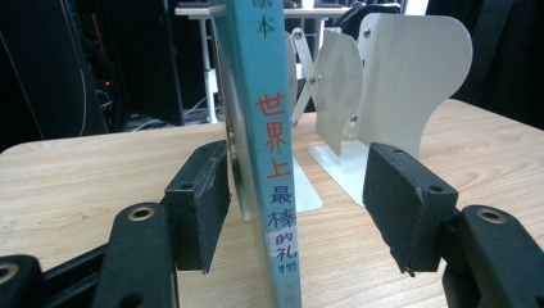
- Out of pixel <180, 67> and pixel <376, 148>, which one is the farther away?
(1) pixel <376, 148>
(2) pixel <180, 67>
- 2
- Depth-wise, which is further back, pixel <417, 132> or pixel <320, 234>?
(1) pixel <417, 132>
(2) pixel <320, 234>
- 1
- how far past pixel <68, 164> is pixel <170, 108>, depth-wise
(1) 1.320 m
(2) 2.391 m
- 1
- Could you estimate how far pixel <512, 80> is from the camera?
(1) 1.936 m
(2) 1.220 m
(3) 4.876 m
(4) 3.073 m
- 2
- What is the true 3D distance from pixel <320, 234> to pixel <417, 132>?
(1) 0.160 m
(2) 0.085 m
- 1
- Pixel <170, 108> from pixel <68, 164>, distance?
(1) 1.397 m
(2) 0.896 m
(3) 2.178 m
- 1
